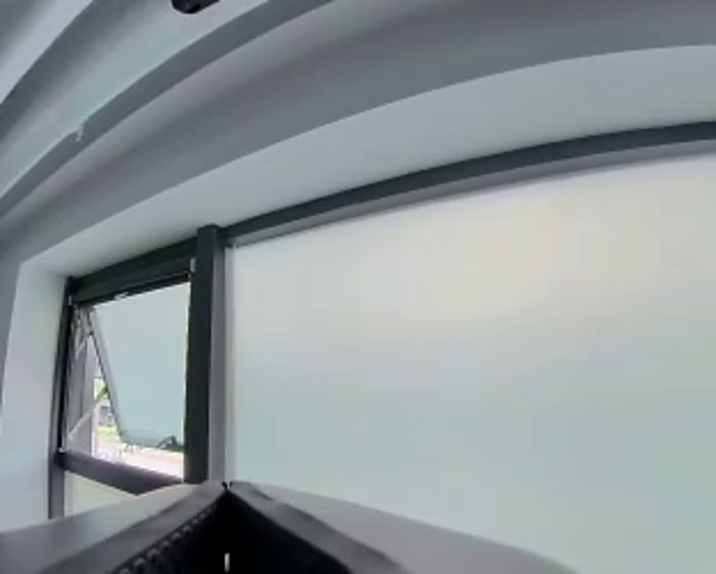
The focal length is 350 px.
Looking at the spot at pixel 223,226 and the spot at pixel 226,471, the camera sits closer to the spot at pixel 226,471.
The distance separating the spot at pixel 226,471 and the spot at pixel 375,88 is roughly one hundred seven centimetres.
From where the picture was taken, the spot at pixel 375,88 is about seventy centimetres away.
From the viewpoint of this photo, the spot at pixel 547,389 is eighty-one centimetres away.
